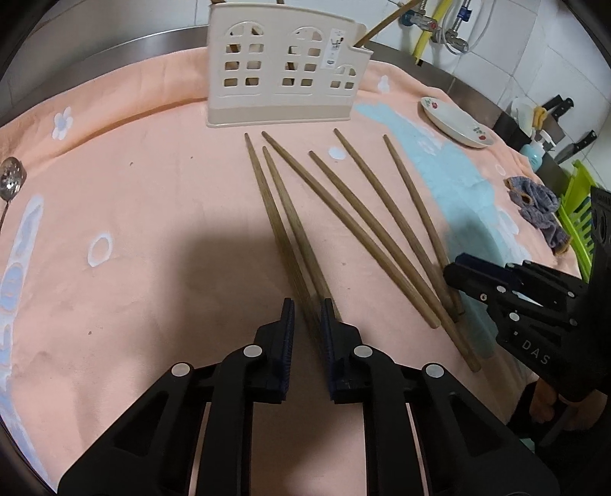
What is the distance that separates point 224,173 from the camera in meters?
0.180

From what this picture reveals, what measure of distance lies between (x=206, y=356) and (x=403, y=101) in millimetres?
528

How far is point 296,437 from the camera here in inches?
3.55

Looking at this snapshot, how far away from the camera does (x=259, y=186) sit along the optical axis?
179 mm

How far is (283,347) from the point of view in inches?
3.21

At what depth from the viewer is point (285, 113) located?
0.790 feet

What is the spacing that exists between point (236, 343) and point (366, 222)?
12.9 cm

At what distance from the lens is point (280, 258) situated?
0.147 meters

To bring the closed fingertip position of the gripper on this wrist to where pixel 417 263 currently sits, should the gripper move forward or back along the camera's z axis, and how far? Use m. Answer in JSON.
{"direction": "forward", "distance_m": 0.036}

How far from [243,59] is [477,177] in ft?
1.190

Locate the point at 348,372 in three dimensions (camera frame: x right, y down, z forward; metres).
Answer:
(0.013, 0.041, 0.069)

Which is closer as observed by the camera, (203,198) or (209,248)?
(209,248)

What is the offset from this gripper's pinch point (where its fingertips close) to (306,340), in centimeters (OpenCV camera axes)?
(0.0, 1.6, -0.9)

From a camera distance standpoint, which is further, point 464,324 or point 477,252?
point 477,252

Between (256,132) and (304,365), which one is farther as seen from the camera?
(256,132)

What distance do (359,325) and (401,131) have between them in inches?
12.17

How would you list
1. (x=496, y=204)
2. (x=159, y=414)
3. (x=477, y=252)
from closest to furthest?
(x=159, y=414), (x=477, y=252), (x=496, y=204)

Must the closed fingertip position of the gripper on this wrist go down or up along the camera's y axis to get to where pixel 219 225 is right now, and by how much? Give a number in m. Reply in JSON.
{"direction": "up", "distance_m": 0.049}

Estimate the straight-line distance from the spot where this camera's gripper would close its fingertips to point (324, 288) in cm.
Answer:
1.8

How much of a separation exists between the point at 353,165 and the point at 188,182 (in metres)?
0.155

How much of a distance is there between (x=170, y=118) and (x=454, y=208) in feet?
1.154

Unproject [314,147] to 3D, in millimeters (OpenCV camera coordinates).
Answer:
(7, -102, 228)

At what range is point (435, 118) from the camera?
349mm

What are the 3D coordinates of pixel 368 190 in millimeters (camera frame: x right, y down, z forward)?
(55, -51, 205)

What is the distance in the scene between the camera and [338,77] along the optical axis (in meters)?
0.221

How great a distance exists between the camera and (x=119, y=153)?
0.570 feet

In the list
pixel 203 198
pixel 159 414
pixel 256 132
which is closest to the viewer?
pixel 159 414
